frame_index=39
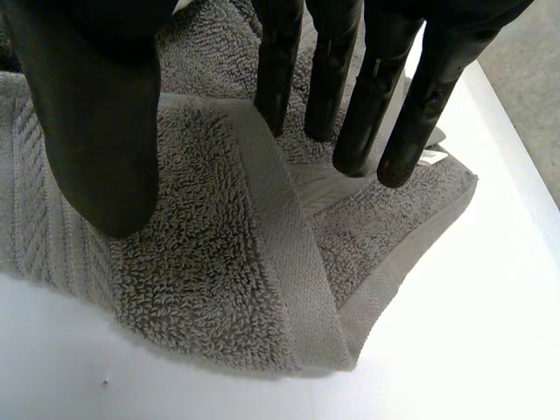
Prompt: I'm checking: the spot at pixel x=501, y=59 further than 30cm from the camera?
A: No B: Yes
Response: B

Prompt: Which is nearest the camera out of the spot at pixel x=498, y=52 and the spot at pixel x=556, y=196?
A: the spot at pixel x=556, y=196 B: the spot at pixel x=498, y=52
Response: A

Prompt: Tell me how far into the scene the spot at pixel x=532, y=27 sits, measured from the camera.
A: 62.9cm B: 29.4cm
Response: A

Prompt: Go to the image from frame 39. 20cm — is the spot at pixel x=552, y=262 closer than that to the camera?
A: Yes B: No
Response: B

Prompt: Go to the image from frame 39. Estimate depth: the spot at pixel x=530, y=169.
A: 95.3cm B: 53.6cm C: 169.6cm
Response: B

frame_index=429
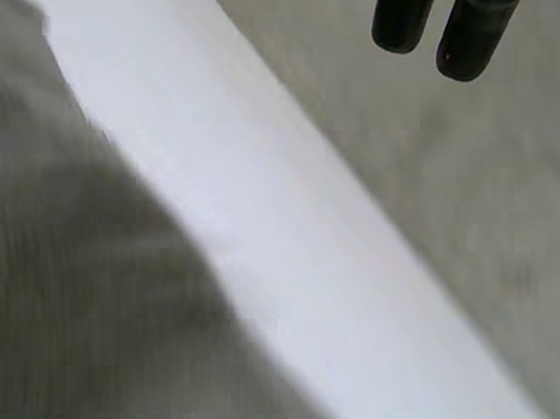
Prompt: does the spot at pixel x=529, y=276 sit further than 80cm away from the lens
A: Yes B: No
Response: B

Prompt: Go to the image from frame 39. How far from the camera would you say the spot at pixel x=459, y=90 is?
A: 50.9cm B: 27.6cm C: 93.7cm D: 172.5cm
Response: A

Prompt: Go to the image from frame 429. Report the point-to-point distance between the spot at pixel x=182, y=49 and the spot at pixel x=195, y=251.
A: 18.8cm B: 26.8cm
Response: B

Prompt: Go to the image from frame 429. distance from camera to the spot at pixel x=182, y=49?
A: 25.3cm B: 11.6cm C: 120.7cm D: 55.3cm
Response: D

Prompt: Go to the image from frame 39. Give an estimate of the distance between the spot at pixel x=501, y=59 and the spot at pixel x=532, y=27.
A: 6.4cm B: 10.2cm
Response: A

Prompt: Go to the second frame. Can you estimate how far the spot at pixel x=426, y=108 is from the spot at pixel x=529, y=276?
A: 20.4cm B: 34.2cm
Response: A

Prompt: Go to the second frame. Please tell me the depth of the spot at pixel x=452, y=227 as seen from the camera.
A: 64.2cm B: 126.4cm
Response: A

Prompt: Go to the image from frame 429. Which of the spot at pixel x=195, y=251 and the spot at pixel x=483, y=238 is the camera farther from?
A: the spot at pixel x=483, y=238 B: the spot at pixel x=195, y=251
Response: A

